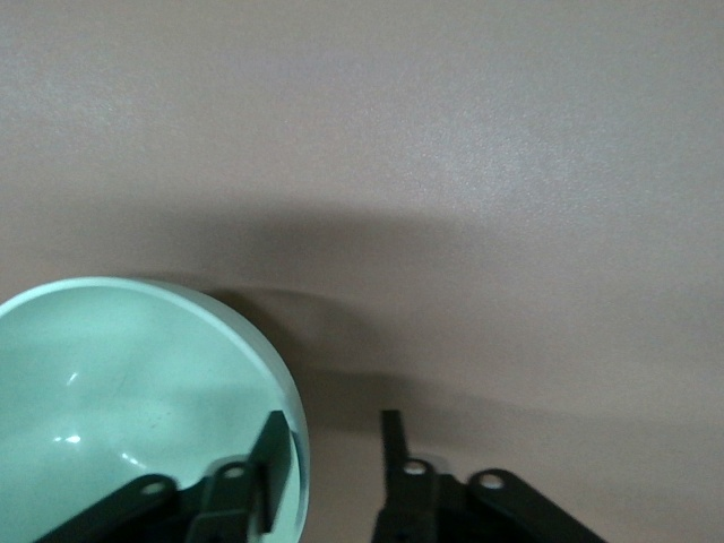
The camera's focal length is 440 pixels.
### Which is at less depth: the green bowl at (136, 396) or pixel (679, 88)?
Pixel (679, 88).

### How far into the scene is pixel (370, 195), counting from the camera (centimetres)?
18.2 centimetres.

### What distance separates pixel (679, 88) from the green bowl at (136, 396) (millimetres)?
259 millimetres.

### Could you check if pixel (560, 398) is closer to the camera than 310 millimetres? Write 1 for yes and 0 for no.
1

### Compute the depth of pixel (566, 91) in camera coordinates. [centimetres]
16.9 centimetres.

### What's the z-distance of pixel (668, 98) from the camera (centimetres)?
16.6 centimetres.

